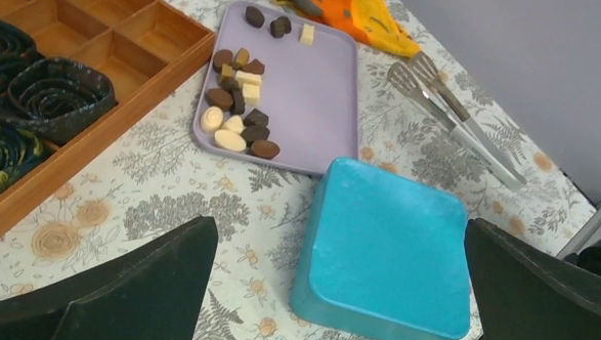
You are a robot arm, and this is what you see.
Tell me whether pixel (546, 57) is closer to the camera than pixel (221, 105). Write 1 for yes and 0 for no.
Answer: 0
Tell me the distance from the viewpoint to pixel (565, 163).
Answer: Estimated at 80 cm.
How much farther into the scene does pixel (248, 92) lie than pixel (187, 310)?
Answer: by 48 cm
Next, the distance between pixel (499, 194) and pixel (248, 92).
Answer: Straight line: 41 cm.
